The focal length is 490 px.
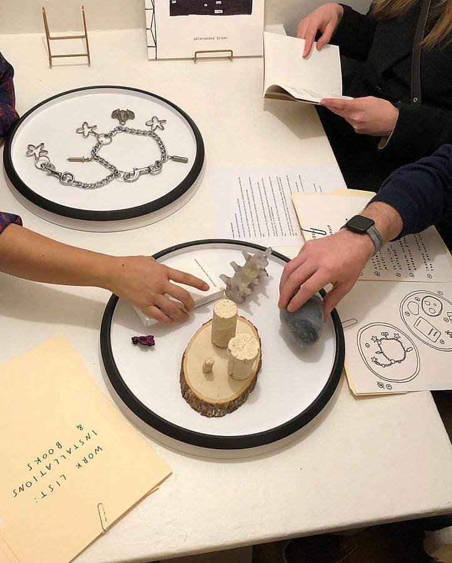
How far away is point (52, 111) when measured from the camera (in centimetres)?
102

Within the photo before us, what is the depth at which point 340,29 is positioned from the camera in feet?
3.91

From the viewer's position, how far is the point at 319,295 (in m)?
0.77

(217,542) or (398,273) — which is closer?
(217,542)

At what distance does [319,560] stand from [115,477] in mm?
683

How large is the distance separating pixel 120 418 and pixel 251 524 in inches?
8.5

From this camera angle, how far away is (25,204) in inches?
34.4

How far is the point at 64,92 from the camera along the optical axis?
3.41 feet

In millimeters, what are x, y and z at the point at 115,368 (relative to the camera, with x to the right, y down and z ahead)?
(-152, 119, 673)

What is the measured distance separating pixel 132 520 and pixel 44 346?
0.92ft

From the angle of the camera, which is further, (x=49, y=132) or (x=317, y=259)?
(x=49, y=132)

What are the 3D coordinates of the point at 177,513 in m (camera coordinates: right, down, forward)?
(-0.06, 0.28, 0.60)

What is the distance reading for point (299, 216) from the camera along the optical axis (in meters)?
0.91

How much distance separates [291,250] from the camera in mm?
873

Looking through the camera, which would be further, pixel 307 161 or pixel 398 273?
pixel 307 161

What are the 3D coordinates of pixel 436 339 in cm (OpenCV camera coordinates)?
(33, 9, 77)

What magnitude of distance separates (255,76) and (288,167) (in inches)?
12.9

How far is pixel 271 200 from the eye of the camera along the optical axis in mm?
946

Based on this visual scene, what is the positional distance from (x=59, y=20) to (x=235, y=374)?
104cm

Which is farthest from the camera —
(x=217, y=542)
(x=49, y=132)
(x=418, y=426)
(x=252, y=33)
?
(x=252, y=33)

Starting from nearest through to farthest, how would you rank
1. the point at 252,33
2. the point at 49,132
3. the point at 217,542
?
the point at 217,542 < the point at 49,132 < the point at 252,33

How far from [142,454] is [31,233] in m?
0.36

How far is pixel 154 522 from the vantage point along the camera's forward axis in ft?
1.94
